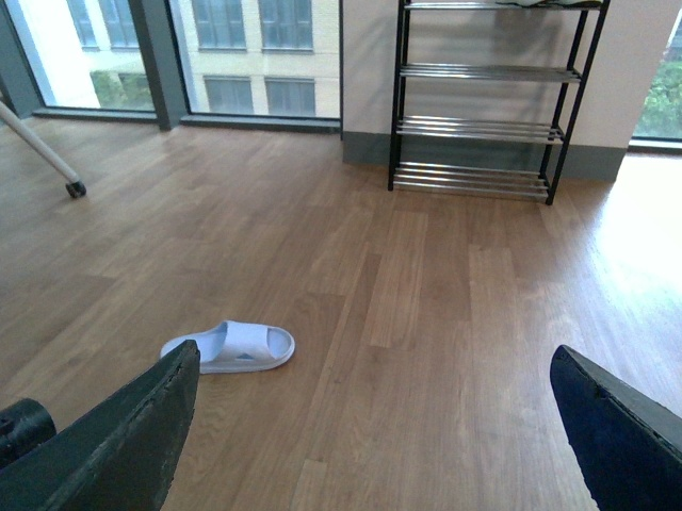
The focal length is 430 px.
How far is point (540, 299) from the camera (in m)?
0.92
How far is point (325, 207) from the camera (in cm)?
131.0
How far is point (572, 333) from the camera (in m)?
0.82
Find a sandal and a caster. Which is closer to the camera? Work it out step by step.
Sandal: at (231, 347), depth ~ 70.9 cm
Caster: at (74, 188), depth ~ 139.6 cm
Compare the depths: 70.9 < 139.6
Closer to the camera: sandal
